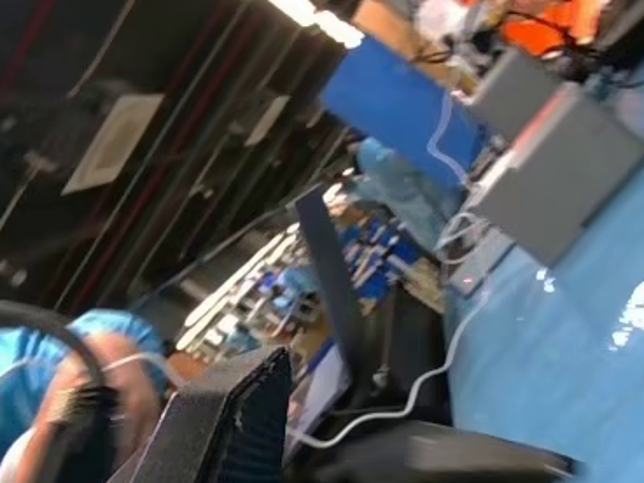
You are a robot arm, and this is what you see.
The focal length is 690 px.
Question: From the camera's point of view, which is nearer: the point at (114,398) or the point at (534,202)?
Answer: The point at (114,398).

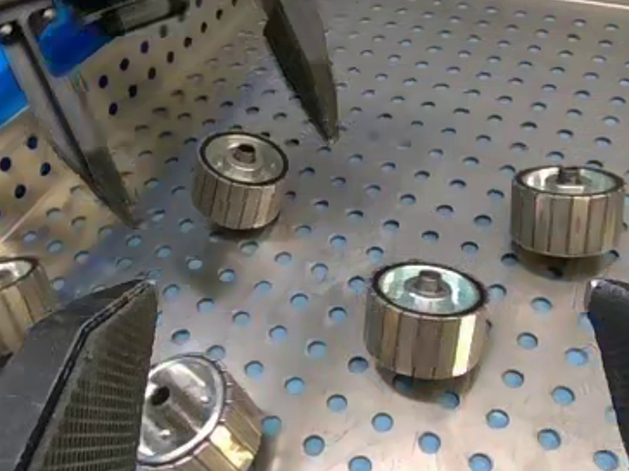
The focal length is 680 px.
Question: From the camera's point of view, which is nearer: the point at (135,52) or the point at (493,333)?
Answer: The point at (493,333).

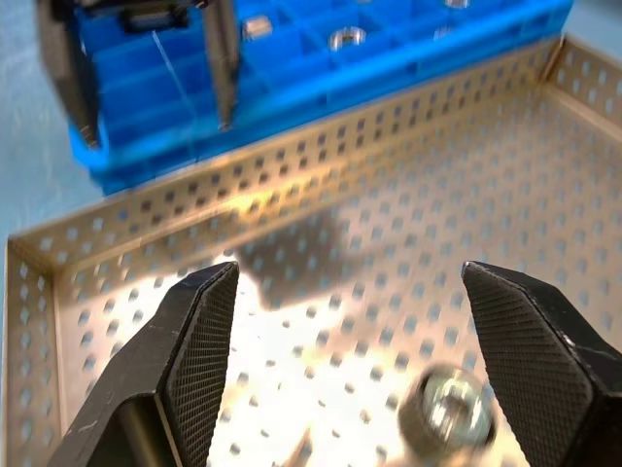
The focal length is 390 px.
Question: From the camera's point of view, which is nearer: the point at (427,361) or the point at (560,450)?
Answer: The point at (560,450).

